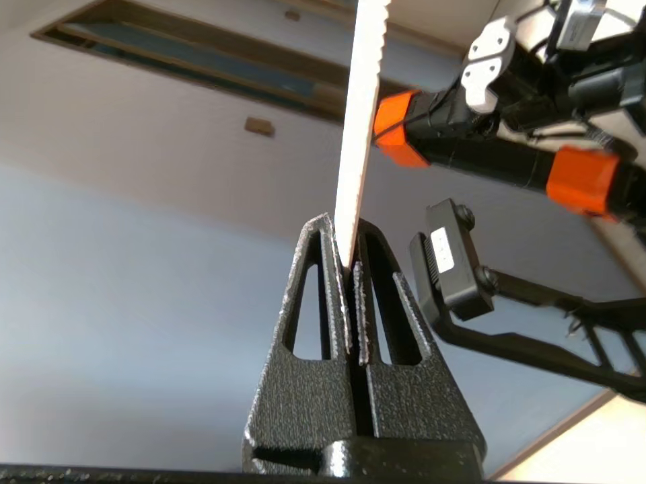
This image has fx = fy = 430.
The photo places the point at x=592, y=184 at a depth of 61 cm.
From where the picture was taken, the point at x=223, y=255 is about 100 cm away.
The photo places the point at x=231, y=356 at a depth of 122 cm.
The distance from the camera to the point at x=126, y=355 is 119 cm.
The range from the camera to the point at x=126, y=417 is 138 cm.
